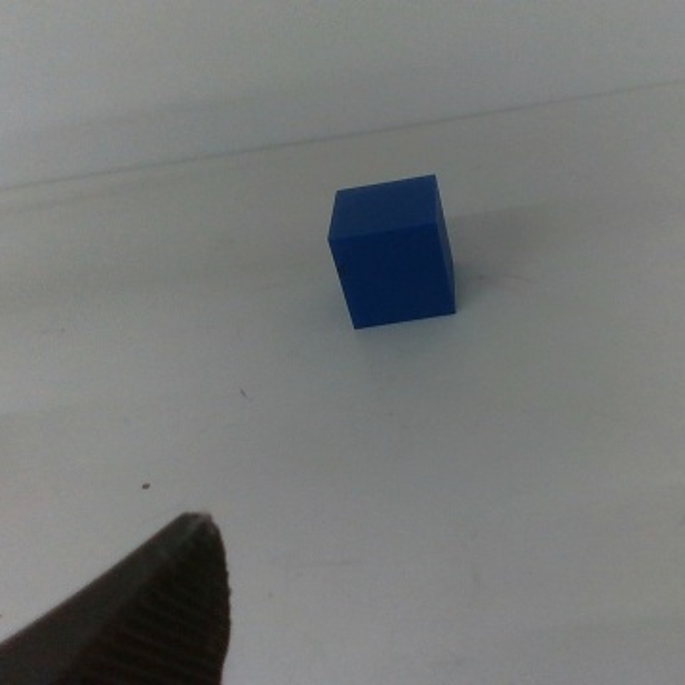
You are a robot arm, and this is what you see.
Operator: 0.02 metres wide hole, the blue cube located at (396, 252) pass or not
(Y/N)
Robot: N.
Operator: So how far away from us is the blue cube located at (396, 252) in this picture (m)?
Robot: 0.398 metres.
